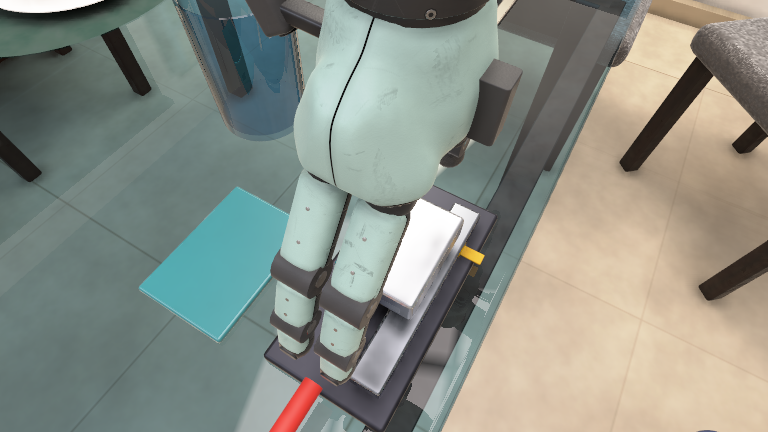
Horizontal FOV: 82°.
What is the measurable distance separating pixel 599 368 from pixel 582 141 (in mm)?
800

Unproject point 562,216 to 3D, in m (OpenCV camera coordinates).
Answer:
(0.564, 0.002, 1.384)

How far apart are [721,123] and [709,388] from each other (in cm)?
102.7

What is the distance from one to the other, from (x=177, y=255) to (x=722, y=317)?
4.612 feet

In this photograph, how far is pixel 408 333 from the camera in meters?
0.369

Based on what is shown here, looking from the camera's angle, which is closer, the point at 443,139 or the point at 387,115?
the point at 387,115

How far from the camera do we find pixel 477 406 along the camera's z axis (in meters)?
1.075

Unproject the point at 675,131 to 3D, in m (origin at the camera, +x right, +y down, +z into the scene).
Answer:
(1.062, -0.308, 1.597)

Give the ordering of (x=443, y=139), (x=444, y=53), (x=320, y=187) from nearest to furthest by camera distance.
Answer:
(x=444, y=53) < (x=443, y=139) < (x=320, y=187)

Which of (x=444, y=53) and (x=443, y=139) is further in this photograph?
(x=443, y=139)

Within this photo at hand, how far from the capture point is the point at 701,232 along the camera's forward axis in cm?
136.4

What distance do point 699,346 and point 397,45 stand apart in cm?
138.5

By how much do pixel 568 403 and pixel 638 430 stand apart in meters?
0.167

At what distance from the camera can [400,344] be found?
0.364 meters

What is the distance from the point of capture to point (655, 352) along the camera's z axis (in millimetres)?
1157

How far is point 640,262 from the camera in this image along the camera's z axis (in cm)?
130.2

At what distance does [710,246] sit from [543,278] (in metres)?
0.547

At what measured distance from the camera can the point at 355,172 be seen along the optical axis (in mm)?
159

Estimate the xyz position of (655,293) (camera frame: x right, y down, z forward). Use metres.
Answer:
(0.773, 0.221, 1.249)

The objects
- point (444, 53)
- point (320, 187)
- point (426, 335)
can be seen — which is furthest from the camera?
point (426, 335)

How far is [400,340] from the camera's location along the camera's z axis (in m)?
0.366

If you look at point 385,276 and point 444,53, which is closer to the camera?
point 444,53

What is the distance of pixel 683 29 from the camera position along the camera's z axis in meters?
1.937
